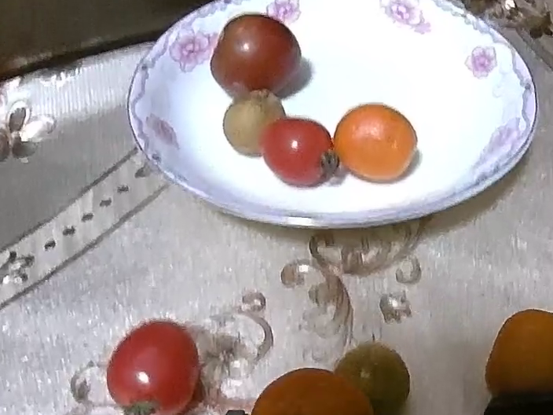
- If I'm looking through this camera, how far away is the white floral plate? Answer in a sentence.
- The white floral plate sits about 288 mm away.
- Estimate the smaller orange at pixel (375,141)'s real width, not how big it looks in the image. Tell me briefly.
- Around 33 mm across.
- Could you work out the distance between the dark red fruit at pixel (258,52) and the white floral plate at pixel (406,48)? Tell me briefly.
- ~87 mm
- please estimate depth for the dark red fruit at pixel (258,52)
Answer in a sentence.
- It's 248 mm away.
- Give the depth of the smaller orange at pixel (375,141) relative to the camera. Tell me briefly.
- 223 mm, roughly.
